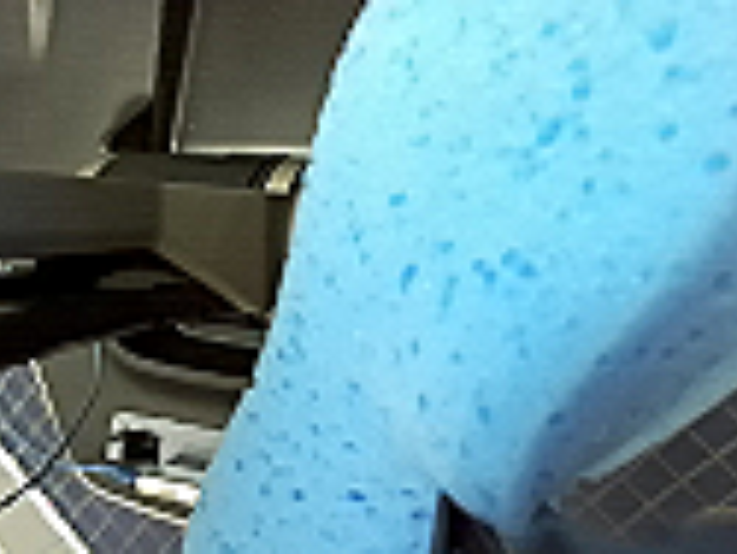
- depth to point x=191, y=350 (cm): 44
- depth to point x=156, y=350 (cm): 44
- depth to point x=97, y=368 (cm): 46
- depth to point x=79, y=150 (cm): 47
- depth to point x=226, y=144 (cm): 45
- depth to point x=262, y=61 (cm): 44
